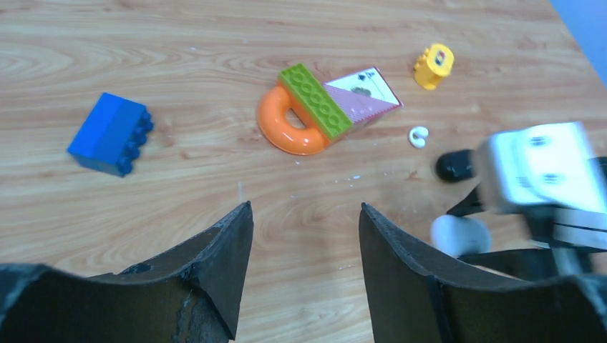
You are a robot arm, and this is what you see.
Q: which one closer to camera, the blue toy brick located at 112,133 or the green studded brick located at 314,100?
A: the blue toy brick
Q: Depth to the wooden table located at 179,43, please.
A: 358mm
Q: camera to the pink-patterned playing card located at 364,96 distance pls
A: 376mm
Q: Need depth of the small yellow block located at 434,65 from the camera.
A: 420mm
